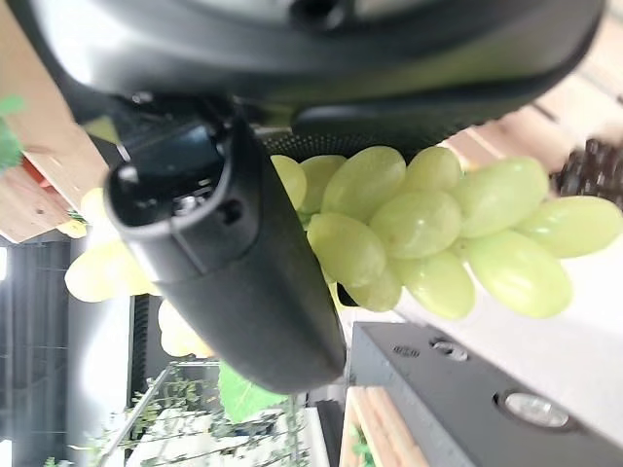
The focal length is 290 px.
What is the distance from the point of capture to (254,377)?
0.069 meters

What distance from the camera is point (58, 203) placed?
312 millimetres

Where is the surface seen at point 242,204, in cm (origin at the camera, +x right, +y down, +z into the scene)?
(-1.1, -0.6, 5.0)

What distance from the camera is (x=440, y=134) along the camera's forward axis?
0.082 m

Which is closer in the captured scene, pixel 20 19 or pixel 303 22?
pixel 303 22

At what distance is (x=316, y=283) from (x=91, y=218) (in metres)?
0.095

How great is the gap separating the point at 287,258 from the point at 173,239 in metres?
0.022

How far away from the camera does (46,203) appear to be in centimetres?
30.0

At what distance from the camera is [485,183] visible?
9.0cm

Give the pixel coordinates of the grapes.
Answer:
(420, 228)

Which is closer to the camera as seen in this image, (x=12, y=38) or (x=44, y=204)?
(x=12, y=38)

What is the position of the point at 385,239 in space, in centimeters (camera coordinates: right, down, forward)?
(2.4, 0.0, 9.0)

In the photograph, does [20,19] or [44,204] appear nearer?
[20,19]

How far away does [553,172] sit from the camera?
0.476 metres

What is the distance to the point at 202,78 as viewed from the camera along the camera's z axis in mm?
45

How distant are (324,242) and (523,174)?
0.205 ft

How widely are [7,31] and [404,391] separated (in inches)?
43.13

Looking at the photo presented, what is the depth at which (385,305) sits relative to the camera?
0.098 m
